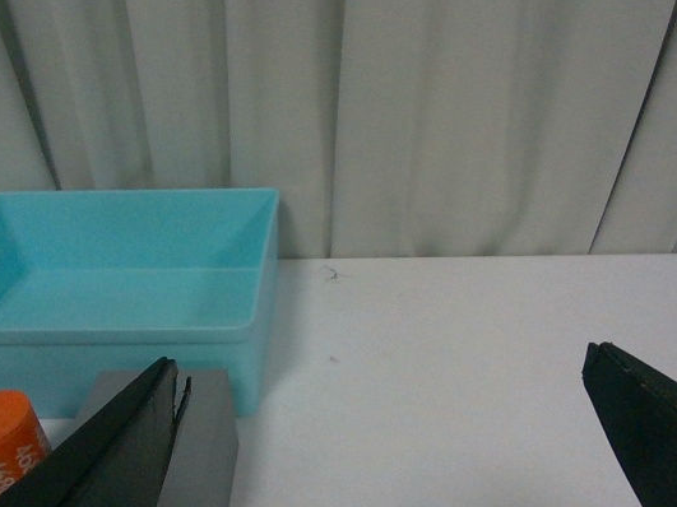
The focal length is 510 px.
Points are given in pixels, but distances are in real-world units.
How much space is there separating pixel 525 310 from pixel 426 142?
0.208m

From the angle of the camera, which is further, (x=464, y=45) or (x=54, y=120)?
(x=54, y=120)

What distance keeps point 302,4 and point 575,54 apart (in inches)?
10.42

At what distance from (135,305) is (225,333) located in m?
0.232

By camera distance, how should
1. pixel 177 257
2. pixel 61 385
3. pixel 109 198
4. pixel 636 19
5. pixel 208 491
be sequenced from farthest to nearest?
pixel 177 257 → pixel 109 198 → pixel 636 19 → pixel 61 385 → pixel 208 491

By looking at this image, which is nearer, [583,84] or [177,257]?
[583,84]

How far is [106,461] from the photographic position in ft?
0.237

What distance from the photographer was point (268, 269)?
472mm

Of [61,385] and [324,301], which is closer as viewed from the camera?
[61,385]

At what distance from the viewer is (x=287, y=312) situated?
53.5 cm

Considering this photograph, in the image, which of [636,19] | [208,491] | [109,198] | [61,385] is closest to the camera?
[208,491]

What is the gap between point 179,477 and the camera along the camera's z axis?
0.280 m

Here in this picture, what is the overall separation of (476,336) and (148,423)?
1.506ft

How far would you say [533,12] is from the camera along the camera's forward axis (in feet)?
1.585

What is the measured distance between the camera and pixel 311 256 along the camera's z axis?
0.629 m

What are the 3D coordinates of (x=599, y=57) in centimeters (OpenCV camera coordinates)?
(25.1, -18.8, 49.0)

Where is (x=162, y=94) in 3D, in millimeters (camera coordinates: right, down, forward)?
(-177, -159, 500)

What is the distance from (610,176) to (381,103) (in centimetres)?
27.2

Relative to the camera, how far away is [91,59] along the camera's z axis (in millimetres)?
475

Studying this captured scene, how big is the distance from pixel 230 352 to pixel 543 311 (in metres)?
0.344

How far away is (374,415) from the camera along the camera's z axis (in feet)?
1.386

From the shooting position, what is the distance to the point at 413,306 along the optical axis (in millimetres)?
547

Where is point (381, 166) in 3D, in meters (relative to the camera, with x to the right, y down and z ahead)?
(0.046, -0.094, 0.549)
